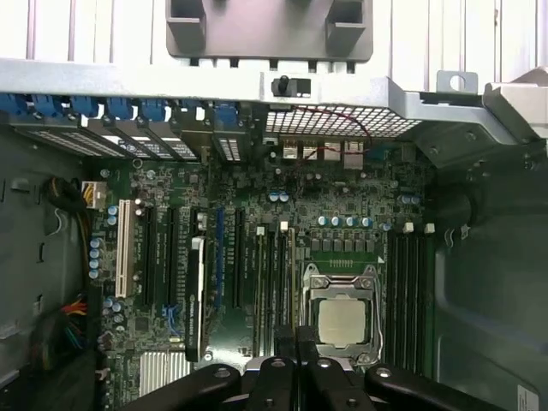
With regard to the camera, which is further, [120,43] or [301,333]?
[120,43]

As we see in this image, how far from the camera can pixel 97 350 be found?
11.77 inches

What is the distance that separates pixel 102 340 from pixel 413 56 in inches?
16.08

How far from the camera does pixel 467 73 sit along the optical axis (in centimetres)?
19.2

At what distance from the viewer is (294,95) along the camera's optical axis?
0.17m

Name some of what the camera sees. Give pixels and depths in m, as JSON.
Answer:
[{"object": "processor", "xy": [342, 319], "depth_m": 0.311}]

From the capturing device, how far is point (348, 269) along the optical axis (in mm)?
319

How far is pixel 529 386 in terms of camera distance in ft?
0.69

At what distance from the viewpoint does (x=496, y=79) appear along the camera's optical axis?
354 mm

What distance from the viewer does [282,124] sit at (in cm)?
26.0

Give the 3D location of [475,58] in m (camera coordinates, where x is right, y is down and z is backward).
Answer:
(0.214, -0.160, -0.354)

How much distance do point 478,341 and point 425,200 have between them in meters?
0.13

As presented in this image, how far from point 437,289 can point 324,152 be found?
0.560 ft

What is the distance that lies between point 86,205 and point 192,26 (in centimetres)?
18.0

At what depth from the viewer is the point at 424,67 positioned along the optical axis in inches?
13.79

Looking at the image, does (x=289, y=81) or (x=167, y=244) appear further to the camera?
(x=167, y=244)

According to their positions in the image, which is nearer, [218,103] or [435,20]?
[218,103]

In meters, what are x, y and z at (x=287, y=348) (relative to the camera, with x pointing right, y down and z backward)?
(0.006, 0.059, -0.145)
